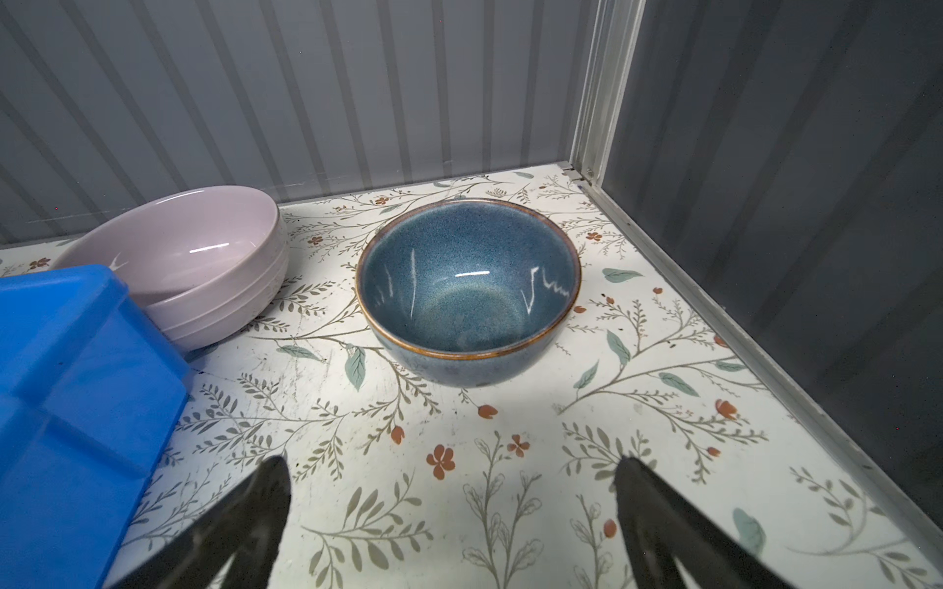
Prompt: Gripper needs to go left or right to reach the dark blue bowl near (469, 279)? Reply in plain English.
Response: Relative to my fingers, the dark blue bowl near (469, 279) is on my right.

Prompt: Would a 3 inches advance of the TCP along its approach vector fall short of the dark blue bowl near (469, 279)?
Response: Yes

